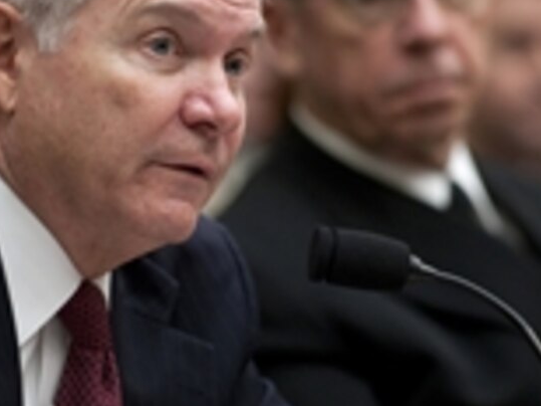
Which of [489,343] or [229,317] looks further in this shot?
[489,343]

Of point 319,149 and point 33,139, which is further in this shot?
point 319,149

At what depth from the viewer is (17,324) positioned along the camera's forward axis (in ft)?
11.7

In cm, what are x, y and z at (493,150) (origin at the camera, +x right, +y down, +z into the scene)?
(45, -11, 812)

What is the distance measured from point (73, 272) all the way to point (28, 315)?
0.28ft

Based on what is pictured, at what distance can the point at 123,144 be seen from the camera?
11.5ft

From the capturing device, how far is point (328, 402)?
440 cm

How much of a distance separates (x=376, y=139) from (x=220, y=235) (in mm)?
906

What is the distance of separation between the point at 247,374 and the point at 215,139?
20.2 inches

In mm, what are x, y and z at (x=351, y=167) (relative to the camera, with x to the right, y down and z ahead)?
(101, -44, 4986)

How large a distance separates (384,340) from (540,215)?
86 cm

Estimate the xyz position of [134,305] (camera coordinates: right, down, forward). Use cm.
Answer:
(-13, 10, 382)

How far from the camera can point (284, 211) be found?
15.6 ft

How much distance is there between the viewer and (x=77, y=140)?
11.6 feet

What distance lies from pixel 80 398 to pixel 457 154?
1.73 m

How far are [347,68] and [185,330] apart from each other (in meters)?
1.19

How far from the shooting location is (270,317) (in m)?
4.49

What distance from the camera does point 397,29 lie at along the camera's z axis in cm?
498

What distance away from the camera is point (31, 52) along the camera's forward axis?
3535 mm

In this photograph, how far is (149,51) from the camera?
11.5ft

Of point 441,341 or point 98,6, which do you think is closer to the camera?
point 98,6
